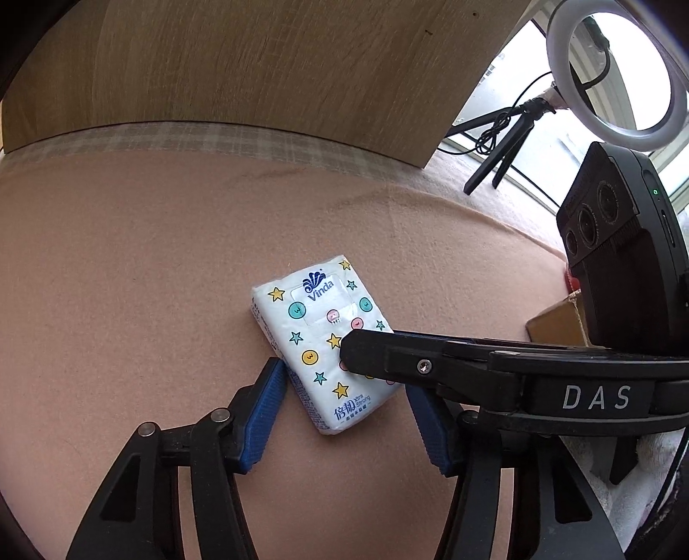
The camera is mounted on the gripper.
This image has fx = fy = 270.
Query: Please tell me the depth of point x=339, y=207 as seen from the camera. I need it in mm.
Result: That's 194 millimetres.
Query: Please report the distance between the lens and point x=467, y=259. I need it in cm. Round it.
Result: The camera is 24 centimetres from point x=467, y=259.
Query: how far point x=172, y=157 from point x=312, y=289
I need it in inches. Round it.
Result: Roughly 6 inches in a straight line.
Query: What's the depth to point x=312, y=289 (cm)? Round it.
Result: I'd say 12 centimetres.
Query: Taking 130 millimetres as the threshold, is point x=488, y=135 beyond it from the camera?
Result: Yep.
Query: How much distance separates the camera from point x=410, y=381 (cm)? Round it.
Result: That's 8 centimetres.
